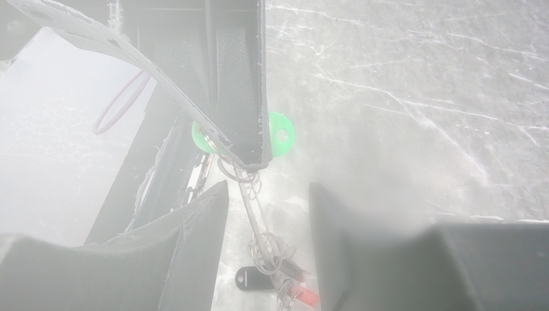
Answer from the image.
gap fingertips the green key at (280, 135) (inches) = 1.2
